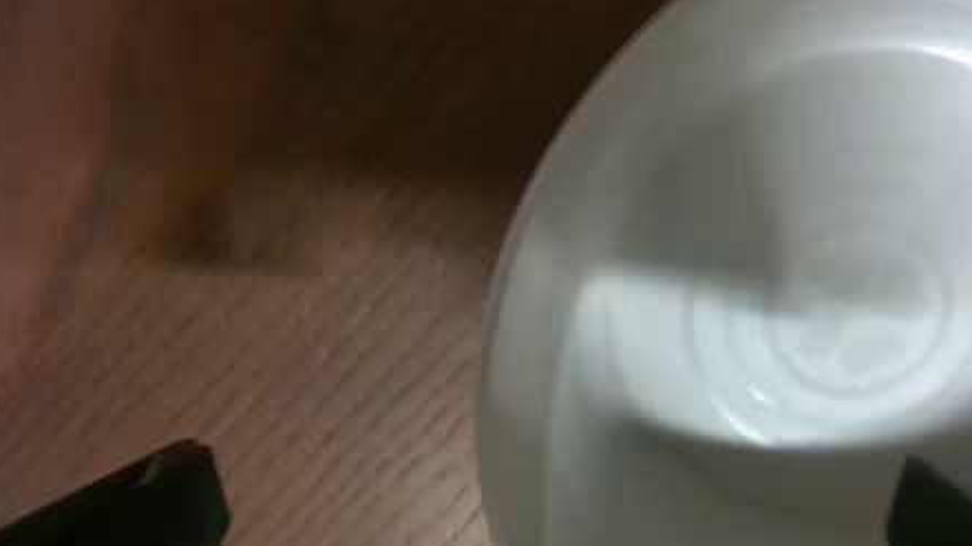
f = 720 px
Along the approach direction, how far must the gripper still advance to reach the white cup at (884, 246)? About 38 mm along the axis.
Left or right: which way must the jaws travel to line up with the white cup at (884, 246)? For the white cup at (884, 246), it's right.
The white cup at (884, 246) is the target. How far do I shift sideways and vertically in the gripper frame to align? It's 57 mm to the right and 21 mm up.
